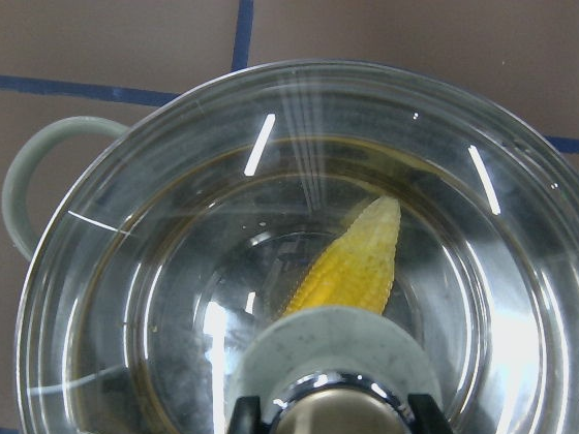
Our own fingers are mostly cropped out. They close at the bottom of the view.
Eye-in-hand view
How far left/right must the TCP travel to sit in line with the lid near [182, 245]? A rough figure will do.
Approximately 7 centimeters to the left.
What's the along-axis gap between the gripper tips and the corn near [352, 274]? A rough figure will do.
I'd say 7 centimeters.
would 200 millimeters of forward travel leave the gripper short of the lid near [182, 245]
No
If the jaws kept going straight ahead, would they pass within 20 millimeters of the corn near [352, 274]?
No
